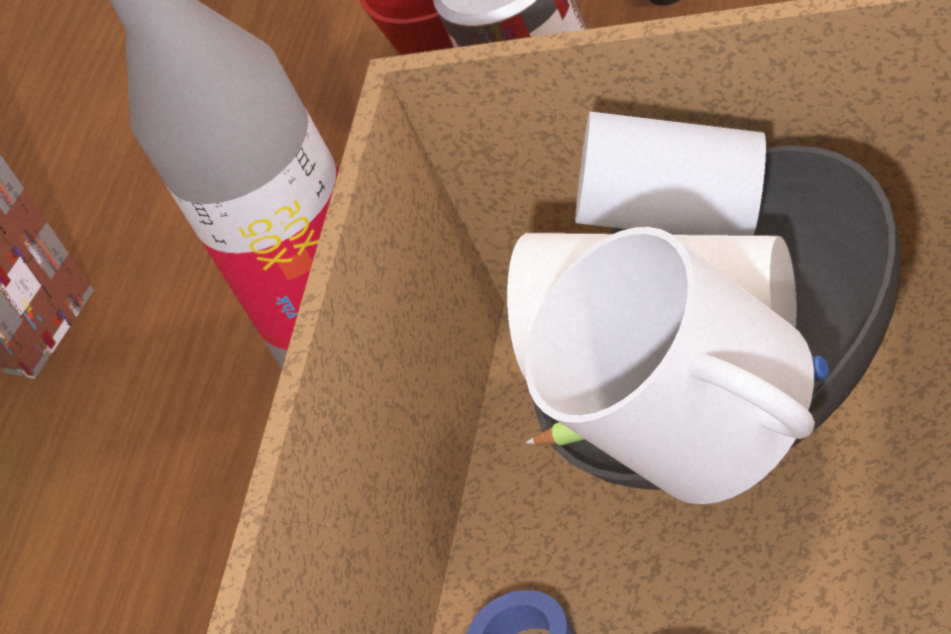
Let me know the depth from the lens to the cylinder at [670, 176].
It's 41.5in away.
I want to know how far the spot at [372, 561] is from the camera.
The camera is 42.1in from the spot at [372, 561].
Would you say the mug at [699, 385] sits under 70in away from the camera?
Yes.
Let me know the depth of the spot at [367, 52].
56.1in, roughly.
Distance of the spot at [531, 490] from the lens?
Estimated at 45.6in.
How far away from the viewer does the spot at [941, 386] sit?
It's 43.9in away.
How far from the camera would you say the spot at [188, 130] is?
43.8in from the camera.
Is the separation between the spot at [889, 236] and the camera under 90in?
Yes.
